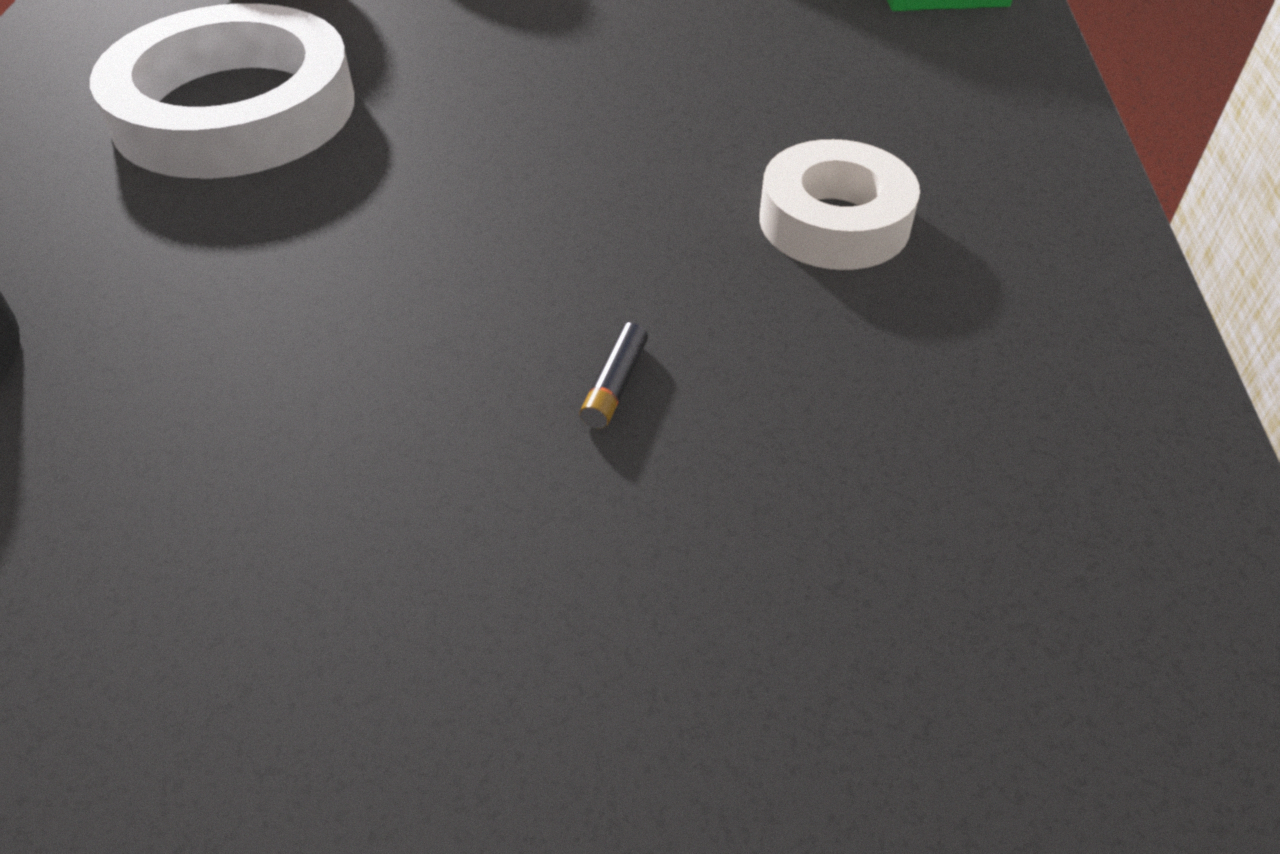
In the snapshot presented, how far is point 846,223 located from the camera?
0.402m

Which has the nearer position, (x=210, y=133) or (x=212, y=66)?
(x=210, y=133)

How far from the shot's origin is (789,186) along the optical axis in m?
0.418

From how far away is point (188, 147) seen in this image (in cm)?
44.1

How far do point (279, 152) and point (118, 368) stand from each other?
13.0 cm

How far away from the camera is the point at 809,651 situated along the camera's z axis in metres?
0.300

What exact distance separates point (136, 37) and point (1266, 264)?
800mm

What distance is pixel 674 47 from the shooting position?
20.82 inches

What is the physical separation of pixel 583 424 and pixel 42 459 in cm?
17.9

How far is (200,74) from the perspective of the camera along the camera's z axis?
19.98 inches

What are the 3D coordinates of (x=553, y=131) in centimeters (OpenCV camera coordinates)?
(-3.9, -13.5, 47.8)

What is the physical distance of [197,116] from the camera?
0.441 m

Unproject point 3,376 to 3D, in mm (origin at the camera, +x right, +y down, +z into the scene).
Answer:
(-222, -18, 365)

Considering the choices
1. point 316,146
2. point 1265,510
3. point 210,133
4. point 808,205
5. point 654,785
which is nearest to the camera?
point 654,785

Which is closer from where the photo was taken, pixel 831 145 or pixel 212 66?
pixel 831 145

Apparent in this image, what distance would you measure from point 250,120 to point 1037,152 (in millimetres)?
342

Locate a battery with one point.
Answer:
[614,376]

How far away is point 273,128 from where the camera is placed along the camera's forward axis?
44.6 cm
